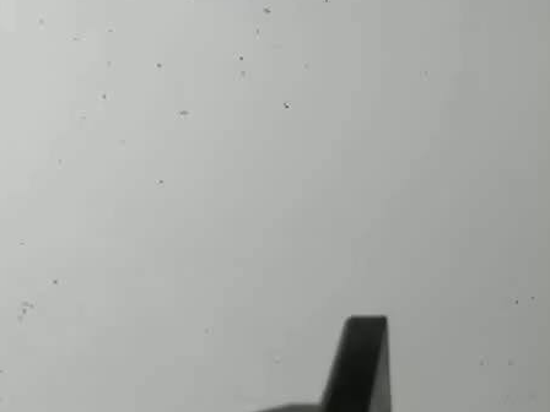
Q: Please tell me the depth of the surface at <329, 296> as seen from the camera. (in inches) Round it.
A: Around 21 in.
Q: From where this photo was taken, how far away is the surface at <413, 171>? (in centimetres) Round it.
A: Around 50 cm.
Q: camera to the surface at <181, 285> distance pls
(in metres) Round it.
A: Around 0.57 m.
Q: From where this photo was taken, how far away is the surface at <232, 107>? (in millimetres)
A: Around 523 mm.
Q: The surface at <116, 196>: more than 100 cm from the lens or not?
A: No.
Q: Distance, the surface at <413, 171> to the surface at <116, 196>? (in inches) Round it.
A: Around 7 in.
